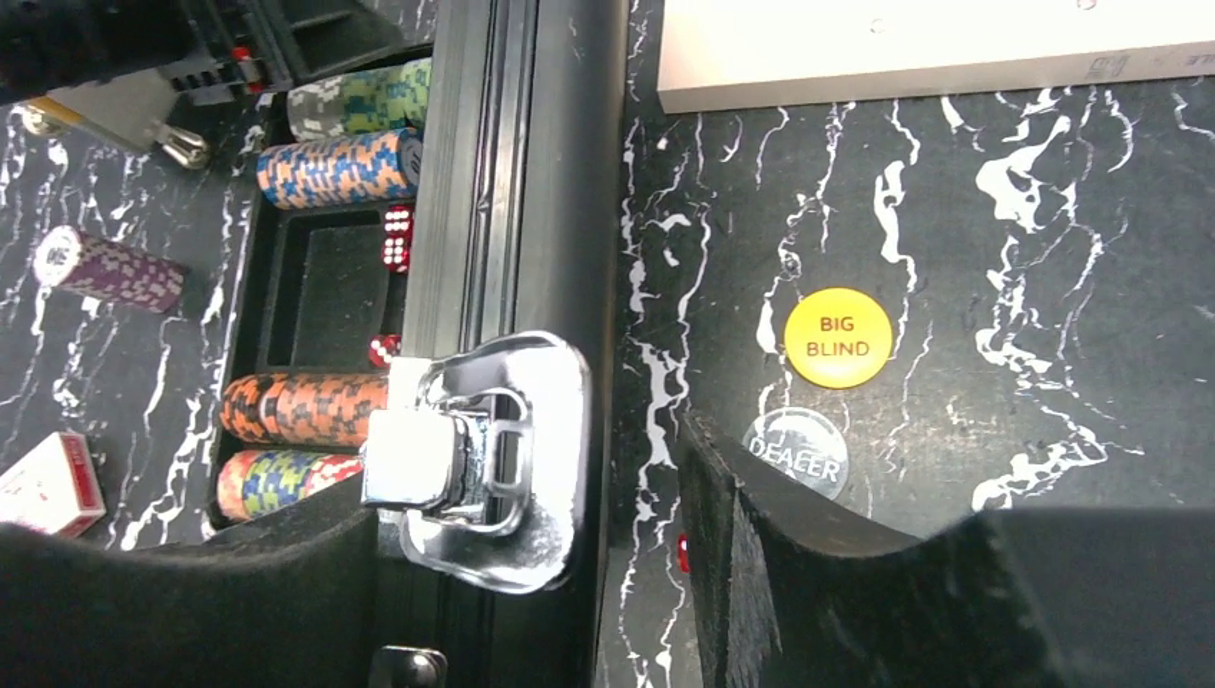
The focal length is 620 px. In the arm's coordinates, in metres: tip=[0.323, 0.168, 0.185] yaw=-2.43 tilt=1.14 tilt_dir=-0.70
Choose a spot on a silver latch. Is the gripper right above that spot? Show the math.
Silver latch: pixel (487, 459)
Where the gripper would land: (576, 423)
Gap right in the image ~ 0.008 m (as if seen from straight overhead; perspective puts the point's pixel left of the landing spot)
Gap up in the image ~ -0.012 m
Image right, in the arm's axes = (cos(yaw), sin(yaw)) = (cos(-2.43), sin(-2.43)) = (-0.757, -0.653)
Image up, in the arm's axes = (-sin(yaw), cos(yaw)) = (0.653, -0.757)
Move = gap right * image right + gap up * image up = 0.008 * (-0.757, -0.653) + (-0.012) * (0.653, -0.757) = (-0.014, 0.004) m
Target = tip + move = (0.323, 0.168) + (-0.014, 0.004) = (0.309, 0.172) m
Distance to move = sqrt((-0.014)**2 + 0.004**2) = 0.015 m
Lined up (within 0.02 m)? 0.015 < 0.02, so yes
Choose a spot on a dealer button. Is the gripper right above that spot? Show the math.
Dealer button: pixel (798, 450)
Where the gripper would land: (576, 423)
Gap right in the image ~ 0.046 m
Gap up in the image ~ 0.005 m (as if seen from straight overhead; perspective puts the point's pixel below the landing spot)
Image right, in the arm's axes = (cos(yaw), sin(yaw)) = (cos(-2.43), sin(-2.43)) = (-0.757, -0.653)
Image up, in the arm's axes = (-sin(yaw), cos(yaw)) = (0.653, -0.757)
Move = gap right * image right + gap up * image up = 0.046 * (-0.757, -0.653) + 0.005 * (0.653, -0.757) = (-0.032, -0.034) m
Target = tip + move = (0.323, 0.168) + (-0.032, -0.034) = (0.291, 0.134) m
Distance to move = sqrt((-0.032)**2 + (-0.034)**2) = 0.047 m
Lined up (within 0.02 m)? 0.047 >= 0.02, so no
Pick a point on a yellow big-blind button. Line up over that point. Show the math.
Yellow big-blind button: pixel (837, 340)
Where the gripper would land: (576, 423)
Gap right in the image ~ 0.068 m
Gap up in the image ~ 0.056 m
Image right, in the arm's axes = (cos(yaw), sin(yaw)) = (cos(-2.43), sin(-2.43)) = (-0.757, -0.653)
Image up, in the arm's axes = (-sin(yaw), cos(yaw)) = (0.653, -0.757)
Move = gap right * image right + gap up * image up = 0.068 * (-0.757, -0.653) + 0.056 * (0.653, -0.757) = (-0.015, -0.087) m
Target = tip + move = (0.323, 0.168) + (-0.015, -0.087) = (0.308, 0.081) m
Distance to move = sqrt((-0.015)**2 + (-0.087)**2) = 0.088 m
Lined up before the move (within 0.02 m)? 0.088 >= 0.02, so no
